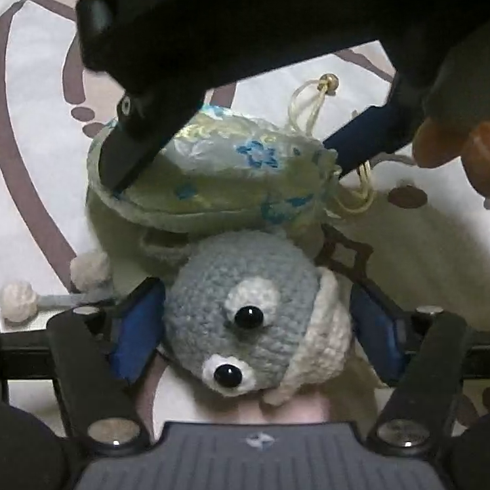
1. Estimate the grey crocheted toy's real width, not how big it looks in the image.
~0.053 metres
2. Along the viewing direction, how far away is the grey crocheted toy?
~0.119 metres
